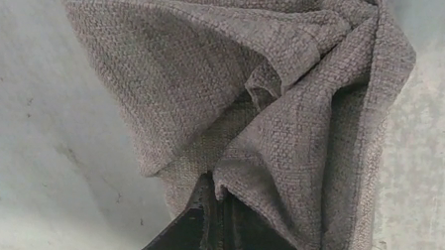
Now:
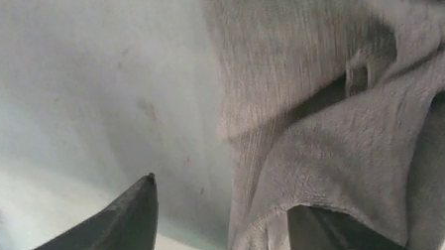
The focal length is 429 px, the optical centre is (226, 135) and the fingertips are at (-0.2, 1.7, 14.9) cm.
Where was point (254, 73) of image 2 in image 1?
[157, 110]
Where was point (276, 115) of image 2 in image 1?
[189, 143]
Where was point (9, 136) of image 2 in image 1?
out of view
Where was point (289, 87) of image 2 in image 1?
[194, 117]
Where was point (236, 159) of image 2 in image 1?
[169, 192]
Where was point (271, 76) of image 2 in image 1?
[174, 110]
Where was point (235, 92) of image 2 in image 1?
[144, 131]
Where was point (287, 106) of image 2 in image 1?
[197, 133]
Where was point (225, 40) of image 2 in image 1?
[119, 84]
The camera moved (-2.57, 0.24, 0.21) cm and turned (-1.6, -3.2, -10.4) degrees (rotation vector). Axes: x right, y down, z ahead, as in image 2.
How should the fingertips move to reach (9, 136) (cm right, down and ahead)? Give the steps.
Match in image 1: out of view, so can't triangulate
Estimated depth ≈ 28.4 cm
Right of the camera = (x - centre x) · depth / focal length = (9 - 226) · 28.4 / 429 = -14.4 cm
Down from the camera = (y - centre y) · depth / focal length = (136 - 135) · 28.4 / 429 = 0.1 cm
From the fingertips = (right, down, depth) - fingertips = (-14.4, 0.1, 28.4) - (-0.2, 1.7, 14.9) = (-14.2, -1.6, 13.5) cm
Would the fingertips close on that exact spot? no
